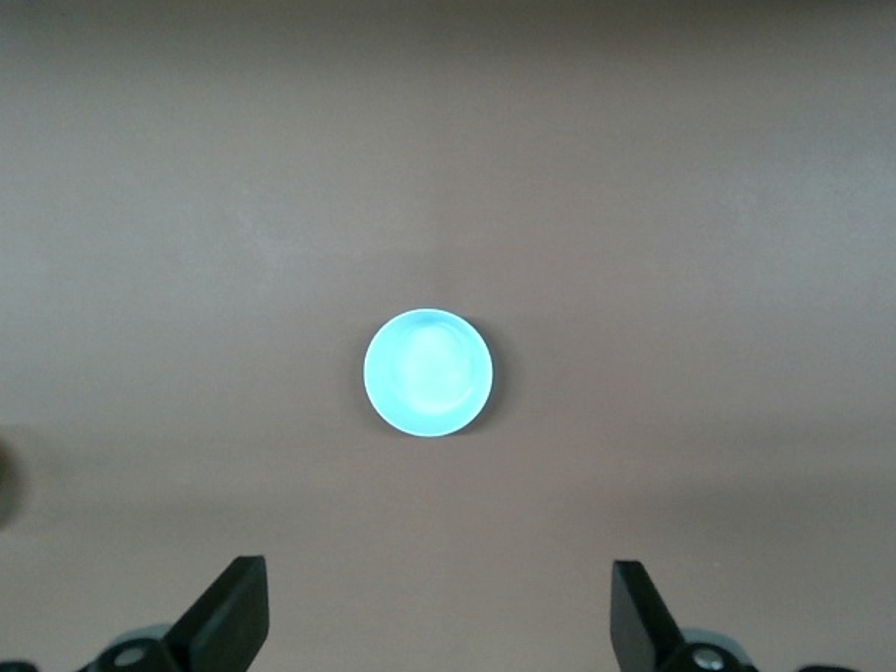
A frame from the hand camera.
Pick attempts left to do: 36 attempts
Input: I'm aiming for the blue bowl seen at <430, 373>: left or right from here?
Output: left
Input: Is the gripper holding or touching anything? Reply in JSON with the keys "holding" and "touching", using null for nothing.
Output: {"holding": null, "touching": null}
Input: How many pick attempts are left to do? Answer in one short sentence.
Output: There are 36 pick attempts left.
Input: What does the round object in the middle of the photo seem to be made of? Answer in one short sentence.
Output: It looks like smooth plastic, though it could be another material.
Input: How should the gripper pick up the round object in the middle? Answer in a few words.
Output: Grip the rim gently.
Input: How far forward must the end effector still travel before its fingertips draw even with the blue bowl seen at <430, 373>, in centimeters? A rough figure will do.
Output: 42
